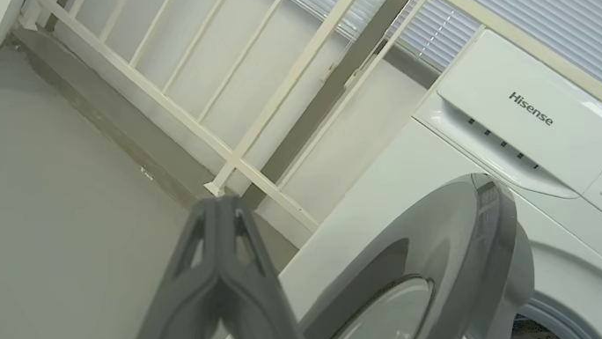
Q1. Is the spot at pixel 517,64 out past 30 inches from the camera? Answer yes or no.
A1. no

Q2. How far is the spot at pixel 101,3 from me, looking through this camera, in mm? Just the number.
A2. 1298

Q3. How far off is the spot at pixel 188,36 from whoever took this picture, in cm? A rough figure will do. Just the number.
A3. 126

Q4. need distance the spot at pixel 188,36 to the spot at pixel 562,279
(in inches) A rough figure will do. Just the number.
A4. 44

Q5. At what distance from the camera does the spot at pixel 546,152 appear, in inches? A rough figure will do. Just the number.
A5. 19

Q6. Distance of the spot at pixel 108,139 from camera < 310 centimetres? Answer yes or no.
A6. yes

